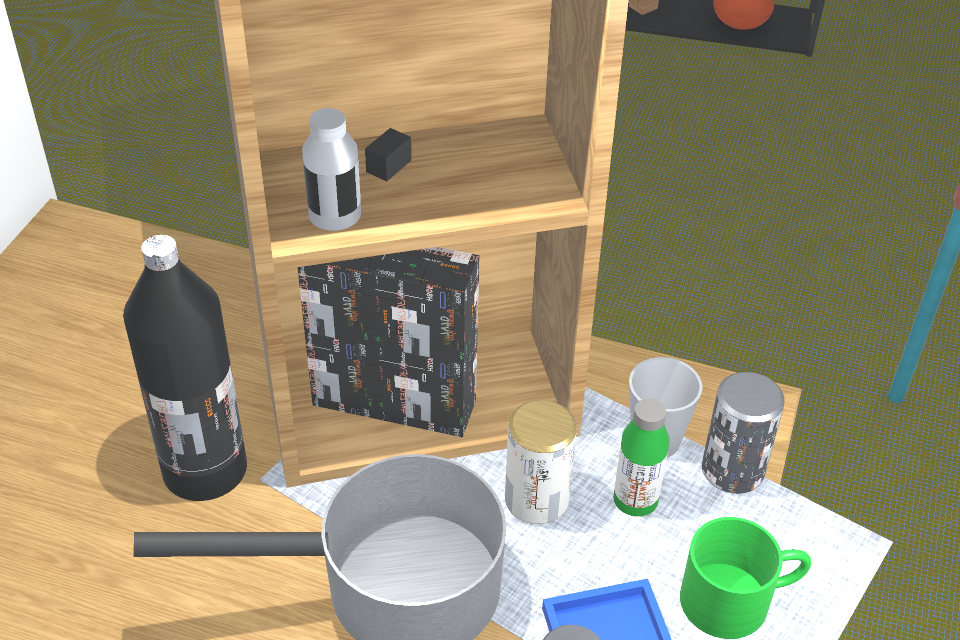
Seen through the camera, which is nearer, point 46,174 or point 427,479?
point 427,479

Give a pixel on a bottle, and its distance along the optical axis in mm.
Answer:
(331, 172), 1122 mm

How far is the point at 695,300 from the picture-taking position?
2458 mm

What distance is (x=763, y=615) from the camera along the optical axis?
4.079ft

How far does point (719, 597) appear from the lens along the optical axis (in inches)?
47.49

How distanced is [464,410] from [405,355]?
0.09 m

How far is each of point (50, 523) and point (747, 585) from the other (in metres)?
0.69

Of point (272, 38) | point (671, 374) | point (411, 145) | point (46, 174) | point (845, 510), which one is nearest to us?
point (272, 38)

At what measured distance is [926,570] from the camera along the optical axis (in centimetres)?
204.5

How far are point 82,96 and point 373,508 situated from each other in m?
1.86

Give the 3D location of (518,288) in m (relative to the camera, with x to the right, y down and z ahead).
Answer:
(0.042, -0.035, 1.457)

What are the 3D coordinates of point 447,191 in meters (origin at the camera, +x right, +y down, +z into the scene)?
(-0.030, -0.117, 1.209)

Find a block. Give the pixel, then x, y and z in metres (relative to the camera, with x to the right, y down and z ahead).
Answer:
(388, 154), at (-0.083, -0.150, 1.201)

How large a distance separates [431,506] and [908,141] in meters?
1.86

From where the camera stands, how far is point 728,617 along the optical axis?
1.22 m

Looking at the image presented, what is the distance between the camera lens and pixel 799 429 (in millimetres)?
2242

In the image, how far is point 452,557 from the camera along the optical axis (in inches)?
51.31

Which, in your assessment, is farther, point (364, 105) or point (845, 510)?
point (845, 510)

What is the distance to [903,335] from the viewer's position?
7.885 ft
